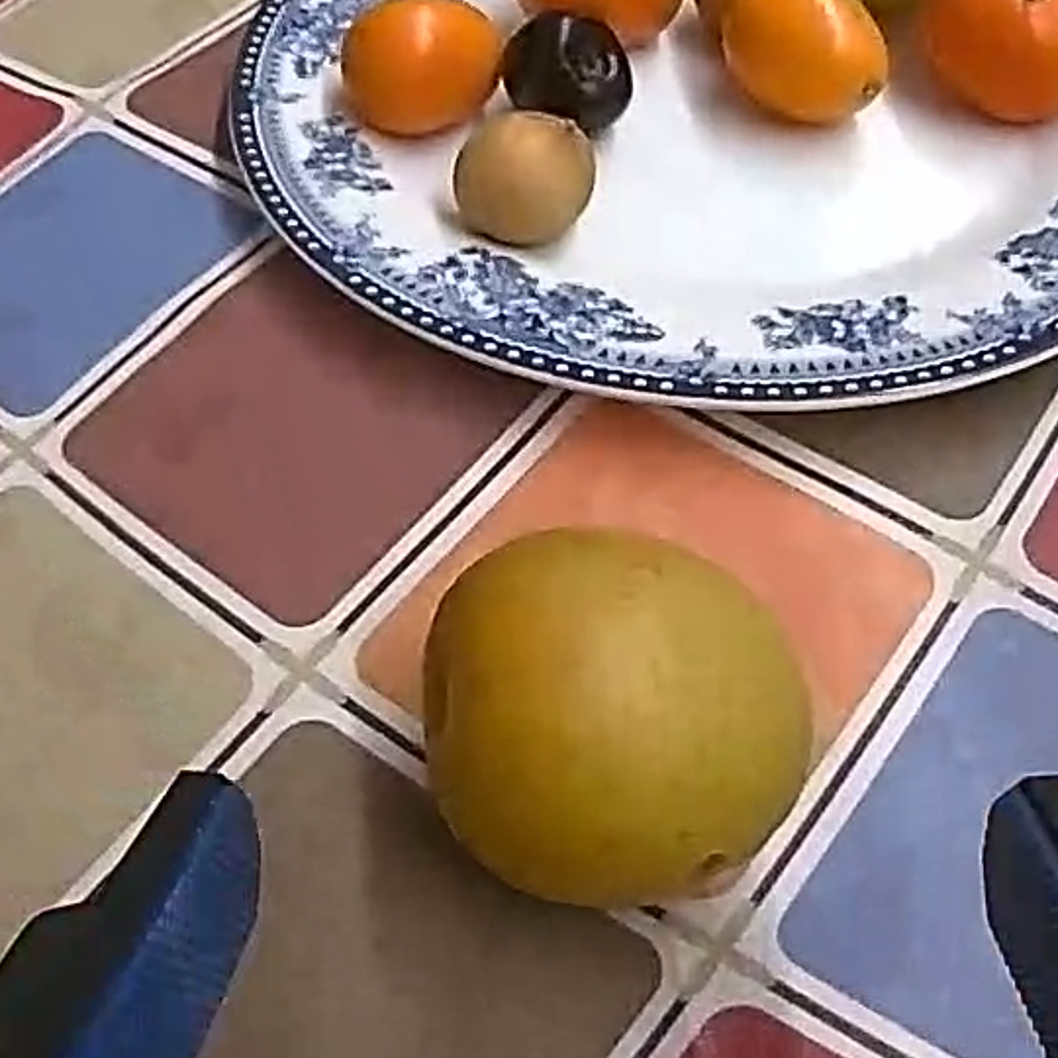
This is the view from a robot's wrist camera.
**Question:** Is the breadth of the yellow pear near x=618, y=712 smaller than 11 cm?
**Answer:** Yes.

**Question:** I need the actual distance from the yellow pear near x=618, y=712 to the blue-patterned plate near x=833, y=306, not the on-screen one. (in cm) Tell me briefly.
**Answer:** That's roughly 10.6 cm.

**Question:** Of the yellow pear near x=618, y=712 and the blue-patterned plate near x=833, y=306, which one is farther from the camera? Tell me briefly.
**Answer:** That would be the blue-patterned plate.

